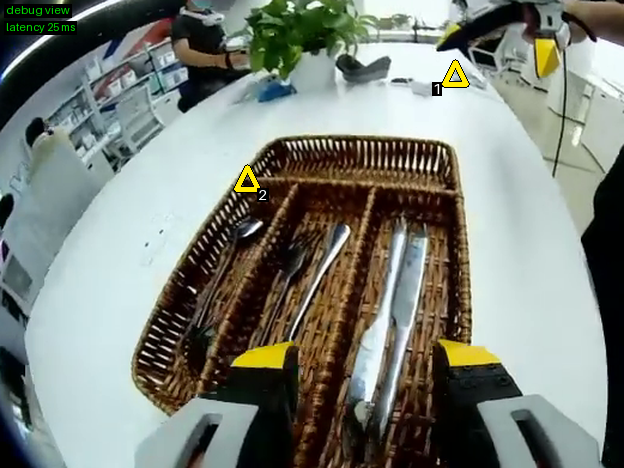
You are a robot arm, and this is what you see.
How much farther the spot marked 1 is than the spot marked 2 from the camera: 28.4 centimeters.
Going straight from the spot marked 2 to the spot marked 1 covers 72.8 centimeters.
